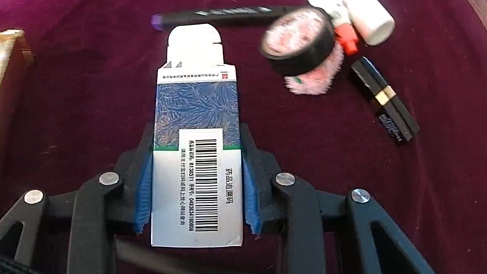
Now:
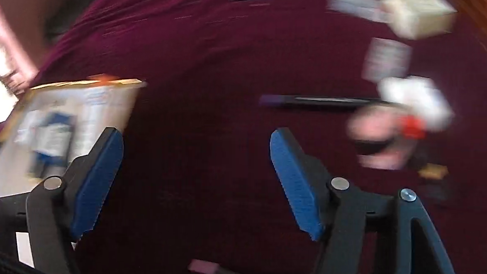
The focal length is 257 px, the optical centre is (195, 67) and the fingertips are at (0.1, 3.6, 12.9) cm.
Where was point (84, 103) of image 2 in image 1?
out of view
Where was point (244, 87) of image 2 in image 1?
[137, 12]
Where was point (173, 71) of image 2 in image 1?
[61, 12]
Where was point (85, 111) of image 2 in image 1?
out of view
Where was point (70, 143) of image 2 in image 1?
out of view
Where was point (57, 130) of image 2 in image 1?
out of view
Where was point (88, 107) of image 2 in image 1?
out of view
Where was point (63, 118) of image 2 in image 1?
out of view
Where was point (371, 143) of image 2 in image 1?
[293, 66]
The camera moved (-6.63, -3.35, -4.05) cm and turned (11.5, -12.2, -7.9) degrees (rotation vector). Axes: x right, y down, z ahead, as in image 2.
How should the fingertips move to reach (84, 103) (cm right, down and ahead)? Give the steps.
In image 1: out of view, so can't triangulate
Depth by eye: about 33.1 cm
Right of the camera: about -15.4 cm
Down from the camera: about 5.0 cm
From the fingertips = (right, down, depth) - fingertips = (-15.4, 5.0, 33.1) - (0.1, 3.6, 12.9) = (-15.5, 1.4, 20.2) cm
Is that point where the fingertips would close? no
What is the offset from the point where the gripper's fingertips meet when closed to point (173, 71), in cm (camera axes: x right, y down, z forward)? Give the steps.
In image 1: (61, 12)
Lens distortion: too large to triangulate
Depth by eye: about 38.1 cm
Right of the camera = (x - centre x) * depth / focal length = (173 - 195) * 38.1 / 257 = -3.3 cm
Down from the camera = (y - centre y) * depth / focal length = (71 - 67) * 38.1 / 257 = 0.6 cm
From the fingertips = (right, down, depth) - fingertips = (-3.3, 0.6, 38.1) - (0.1, 3.6, 12.9) = (-3.4, -3.0, 25.2) cm
Is that point where the fingertips would close? no
